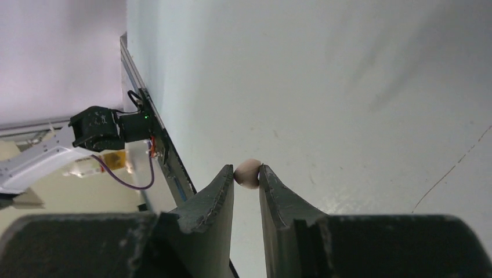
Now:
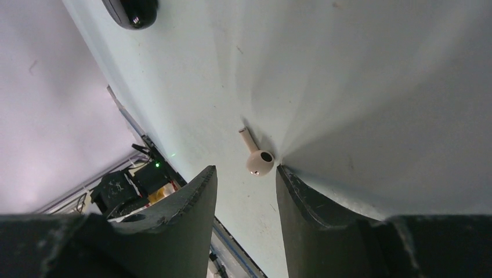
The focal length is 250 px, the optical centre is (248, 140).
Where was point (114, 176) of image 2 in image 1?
[101, 109]
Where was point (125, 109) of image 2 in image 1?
[132, 60]
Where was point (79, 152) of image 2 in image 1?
[63, 86]
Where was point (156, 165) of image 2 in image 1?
[145, 117]
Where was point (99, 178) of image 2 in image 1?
[69, 121]
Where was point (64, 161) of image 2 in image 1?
[44, 88]
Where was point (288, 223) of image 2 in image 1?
on the gripper
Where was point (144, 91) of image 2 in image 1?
[180, 32]
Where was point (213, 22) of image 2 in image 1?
out of view
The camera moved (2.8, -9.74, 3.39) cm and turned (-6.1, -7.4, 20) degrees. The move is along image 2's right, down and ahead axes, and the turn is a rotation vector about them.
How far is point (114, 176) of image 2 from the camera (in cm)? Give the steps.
In image 1: (101, 109)
Lens distortion: small
With the camera's turn undone = (101, 109) rotated by (6.1, 7.4, -20) degrees = (134, 129)
Parallax in y = 129 - 176 = -47 px
Pixels from centre = 129 - 140 = -11 px
Depth = (focal length · move down - pixels from centre · move ahead) / parallax = (250 · (-9.74) - (-11) · 3.39) / (-47) = (-2435 - (-37.29)) / (-47) = -2397.71 / (-47) = 51.0 cm
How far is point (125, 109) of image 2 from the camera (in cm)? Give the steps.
In image 1: (132, 60)
Lens distortion: small
With the camera's turn undone = (132, 60) rotated by (6.1, 7.4, -20) degrees = (142, 74)
Parallax in y = 74 - 109 = -35 px
Pixels from centre = 74 - 140 = -66 px
Depth = (focal length · move down - pixels from centre · move ahead) / parallax = (250 · (-9.74) - (-66) · 3.39) / (-35) = (-2435 - (-223.74)) / (-35) = -2211.26 / (-35) = 63.2 cm
